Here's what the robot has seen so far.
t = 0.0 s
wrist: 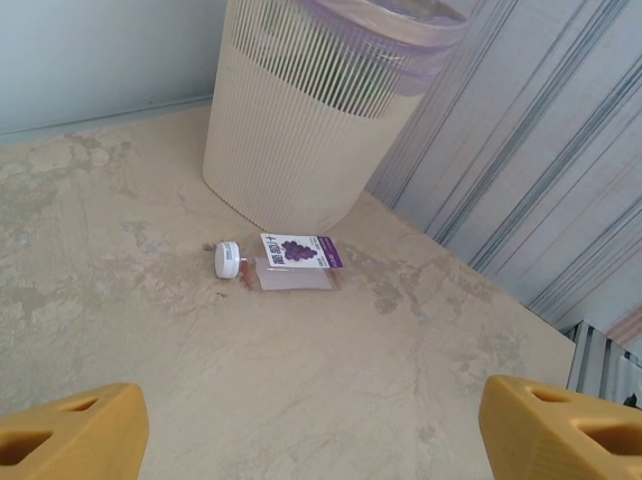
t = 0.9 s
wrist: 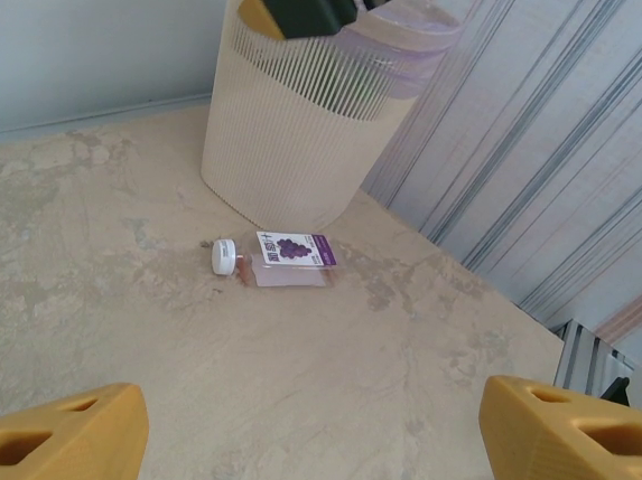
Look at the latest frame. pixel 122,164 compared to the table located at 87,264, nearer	the table located at 87,264
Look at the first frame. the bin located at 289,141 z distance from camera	47.1cm
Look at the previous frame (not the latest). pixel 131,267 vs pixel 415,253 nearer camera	pixel 131,267
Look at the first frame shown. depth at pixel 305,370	44.2cm
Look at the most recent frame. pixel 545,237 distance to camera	69.4cm
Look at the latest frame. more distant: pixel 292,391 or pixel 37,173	pixel 37,173
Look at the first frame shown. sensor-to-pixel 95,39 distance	63.2cm
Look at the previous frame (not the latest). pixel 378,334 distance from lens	51.7cm
